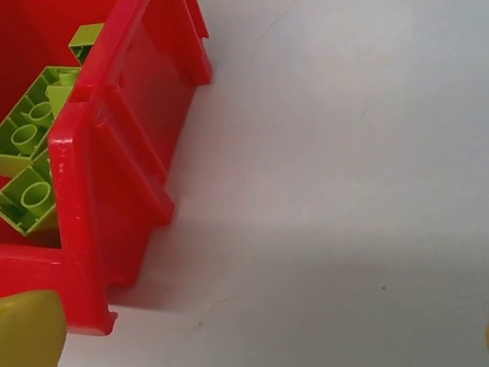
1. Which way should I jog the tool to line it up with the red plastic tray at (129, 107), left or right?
left
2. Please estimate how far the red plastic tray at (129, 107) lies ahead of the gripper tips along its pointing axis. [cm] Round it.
7 centimetres
